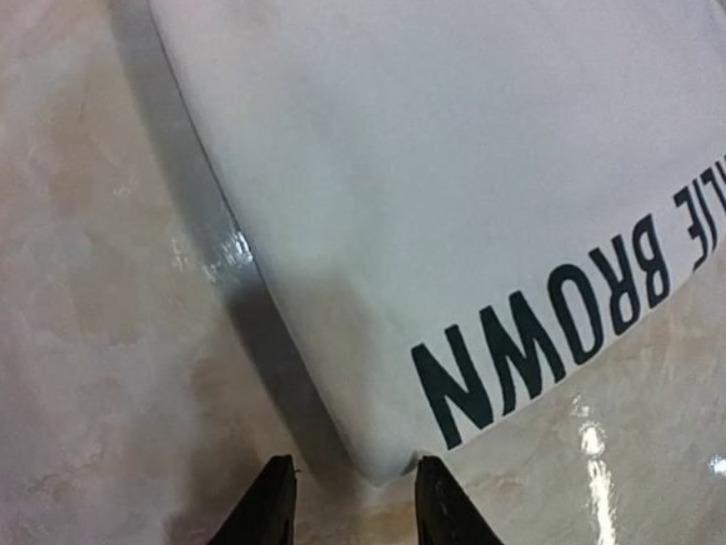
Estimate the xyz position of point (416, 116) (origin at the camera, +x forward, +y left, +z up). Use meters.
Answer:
(0.102, -0.014, 0.039)

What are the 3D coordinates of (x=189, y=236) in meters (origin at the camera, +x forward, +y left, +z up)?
(0.102, 0.044, 0.009)

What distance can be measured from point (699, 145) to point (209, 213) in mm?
174

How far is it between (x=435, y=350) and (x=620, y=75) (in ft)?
0.381

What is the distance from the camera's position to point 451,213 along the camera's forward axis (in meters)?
0.102

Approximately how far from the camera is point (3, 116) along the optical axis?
0.090 m

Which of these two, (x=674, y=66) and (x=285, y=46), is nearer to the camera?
(x=285, y=46)

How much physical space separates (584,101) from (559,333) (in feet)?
0.238

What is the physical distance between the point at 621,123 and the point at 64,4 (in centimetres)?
18.9

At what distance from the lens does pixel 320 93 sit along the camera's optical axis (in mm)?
96

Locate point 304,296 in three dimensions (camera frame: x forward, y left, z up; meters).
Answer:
(0.091, 0.013, -0.005)

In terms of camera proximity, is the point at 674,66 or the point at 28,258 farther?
the point at 674,66

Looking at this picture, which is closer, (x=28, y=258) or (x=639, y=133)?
(x=28, y=258)

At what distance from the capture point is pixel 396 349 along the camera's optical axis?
0.096m

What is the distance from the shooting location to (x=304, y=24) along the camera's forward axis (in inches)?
3.80

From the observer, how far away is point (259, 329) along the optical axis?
0.104m

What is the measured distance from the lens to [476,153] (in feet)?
0.344

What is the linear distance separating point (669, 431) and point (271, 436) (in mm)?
151

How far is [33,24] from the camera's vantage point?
0.093m

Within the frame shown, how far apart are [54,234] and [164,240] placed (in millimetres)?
33

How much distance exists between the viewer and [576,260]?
10.8 centimetres
